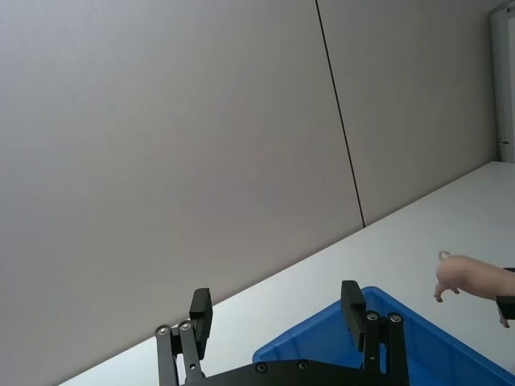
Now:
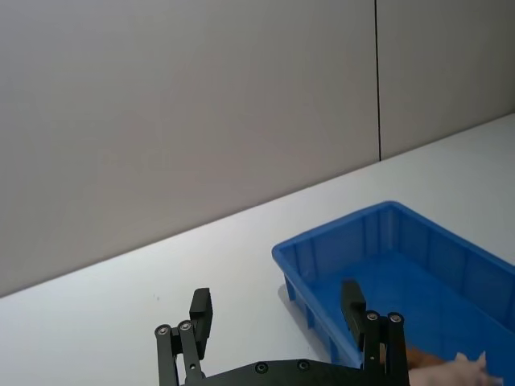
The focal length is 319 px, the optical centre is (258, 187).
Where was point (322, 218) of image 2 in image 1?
[309, 299]
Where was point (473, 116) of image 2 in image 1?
[448, 171]
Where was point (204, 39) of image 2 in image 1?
[177, 139]
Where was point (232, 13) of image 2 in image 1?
[202, 113]
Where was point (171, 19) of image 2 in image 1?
[144, 127]
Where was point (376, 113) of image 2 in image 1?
[353, 183]
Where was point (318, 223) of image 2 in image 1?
[306, 306]
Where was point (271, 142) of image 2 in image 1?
[252, 225]
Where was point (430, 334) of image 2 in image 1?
out of view
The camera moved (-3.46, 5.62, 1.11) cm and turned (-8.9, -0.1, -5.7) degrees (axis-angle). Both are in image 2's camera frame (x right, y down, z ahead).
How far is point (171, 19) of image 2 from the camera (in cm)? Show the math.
In image 1: (144, 127)
Lens distortion: small
Without the rotation = (144, 127) rotated by (8.9, 0.1, 5.7) degrees = (149, 62)
Parallax in y = 62 - 19 = 43 px
Pixels from centre = 62 - 187 = -125 px
Depth = (focal length * move down - pixels from centre * move ahead) / parallax = (319 * 5.62 - (-125) * 1.11) / 43 = (1792.78 - (-138.75)) / 43 = 1931.53 / 43 = 44.9 cm
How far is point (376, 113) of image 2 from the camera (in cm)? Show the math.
In image 1: (353, 183)
Lens distortion: small
Without the rotation = (353, 183) rotated by (8.9, 0.1, 5.7) degrees = (357, 143)
Parallax in y = 143 - 113 = 30 px
Pixels from centre = 143 - 187 = -44 px
Depth = (focal length * move down - pixels from centre * move ahead) / parallax = (319 * 5.62 - (-44) * 1.11) / 30 = (1792.78 - (-48.84)) / 30 = 1841.62 / 30 = 61.4 cm
